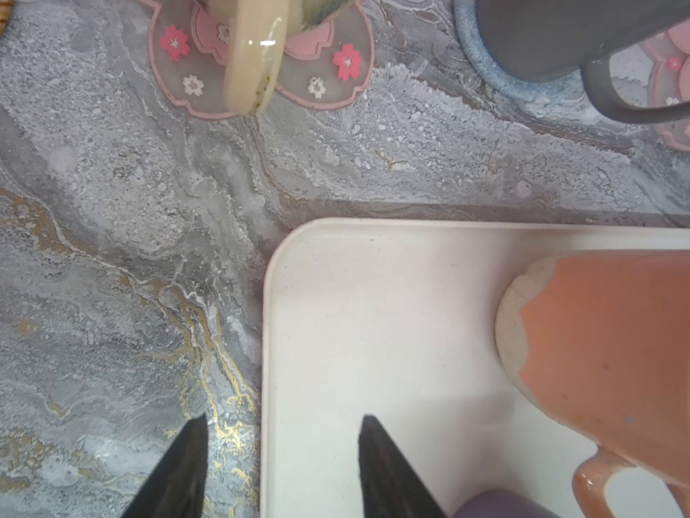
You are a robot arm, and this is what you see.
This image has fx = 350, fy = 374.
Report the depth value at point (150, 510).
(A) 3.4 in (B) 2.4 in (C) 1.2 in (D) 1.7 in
B

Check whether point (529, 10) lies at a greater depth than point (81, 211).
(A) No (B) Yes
B

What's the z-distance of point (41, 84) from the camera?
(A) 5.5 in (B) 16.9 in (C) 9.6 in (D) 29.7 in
A

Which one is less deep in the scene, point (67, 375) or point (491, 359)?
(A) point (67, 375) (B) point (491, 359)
A

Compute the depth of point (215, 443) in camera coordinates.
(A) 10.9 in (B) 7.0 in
B

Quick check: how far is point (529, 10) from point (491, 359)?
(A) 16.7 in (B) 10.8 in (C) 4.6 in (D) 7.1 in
D

